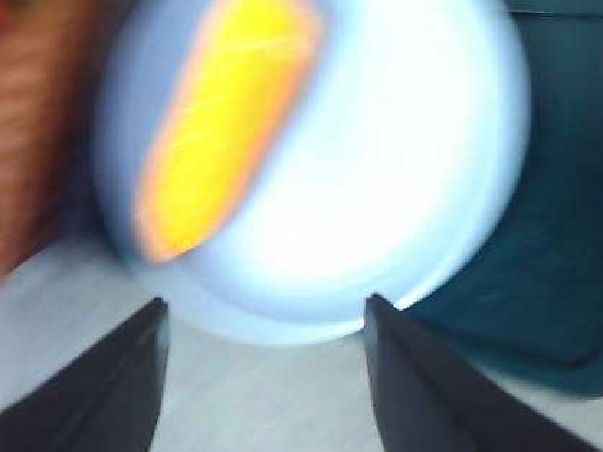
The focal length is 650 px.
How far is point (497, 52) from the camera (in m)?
0.273
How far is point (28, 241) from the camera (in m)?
0.339
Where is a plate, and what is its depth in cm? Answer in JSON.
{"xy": [389, 173], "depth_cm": 28.8}
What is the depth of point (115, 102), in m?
0.340
